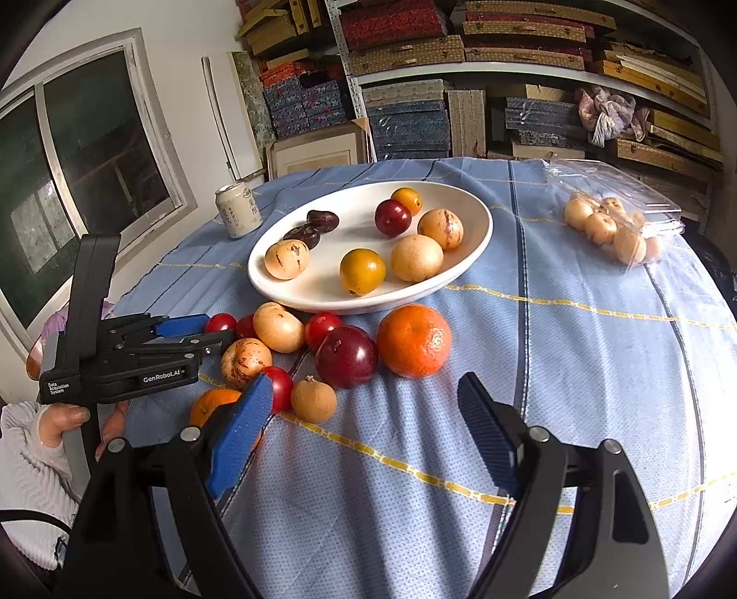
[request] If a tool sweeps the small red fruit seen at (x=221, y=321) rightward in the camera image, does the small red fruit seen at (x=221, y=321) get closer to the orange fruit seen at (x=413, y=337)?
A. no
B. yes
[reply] B
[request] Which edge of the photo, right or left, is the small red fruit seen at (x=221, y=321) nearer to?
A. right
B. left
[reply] B
